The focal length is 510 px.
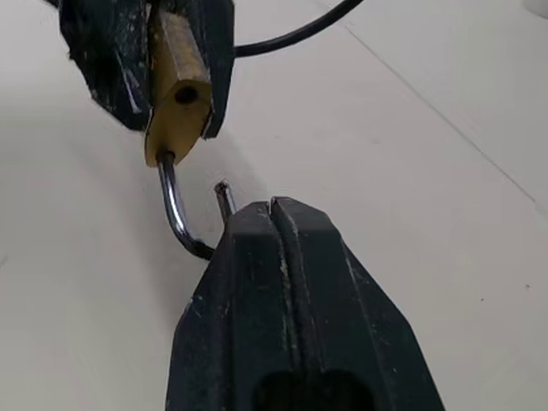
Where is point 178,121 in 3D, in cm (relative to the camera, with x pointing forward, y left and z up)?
(10.3, 2.0, 1.7)

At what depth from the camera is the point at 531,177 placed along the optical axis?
15.17 inches

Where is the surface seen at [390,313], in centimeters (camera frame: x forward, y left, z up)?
(7.0, -1.5, -1.4)

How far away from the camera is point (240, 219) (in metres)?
0.08

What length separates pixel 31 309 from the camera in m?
0.25

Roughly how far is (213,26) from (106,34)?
0.02 m

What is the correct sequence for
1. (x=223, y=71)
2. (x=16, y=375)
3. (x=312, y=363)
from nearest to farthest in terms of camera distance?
(x=312, y=363)
(x=223, y=71)
(x=16, y=375)

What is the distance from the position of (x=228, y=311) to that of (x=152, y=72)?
0.06 m

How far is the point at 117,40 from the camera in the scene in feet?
0.32

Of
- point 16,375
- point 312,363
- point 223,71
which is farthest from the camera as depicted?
point 16,375

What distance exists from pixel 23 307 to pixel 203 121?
19.7 centimetres

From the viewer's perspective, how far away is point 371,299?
71 millimetres

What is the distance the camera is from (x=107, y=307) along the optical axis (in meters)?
0.26

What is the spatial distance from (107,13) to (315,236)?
6.4 centimetres

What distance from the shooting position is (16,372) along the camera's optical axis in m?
0.23

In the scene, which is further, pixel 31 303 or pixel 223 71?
pixel 31 303

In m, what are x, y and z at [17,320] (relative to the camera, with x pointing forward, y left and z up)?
(0.246, 0.128, -0.058)

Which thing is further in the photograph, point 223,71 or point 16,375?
point 16,375

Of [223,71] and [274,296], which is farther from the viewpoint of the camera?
[223,71]

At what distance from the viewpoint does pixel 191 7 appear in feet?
0.36

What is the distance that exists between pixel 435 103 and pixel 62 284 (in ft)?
1.06

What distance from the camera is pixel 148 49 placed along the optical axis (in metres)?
0.10

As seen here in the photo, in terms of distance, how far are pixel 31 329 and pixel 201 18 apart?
198mm
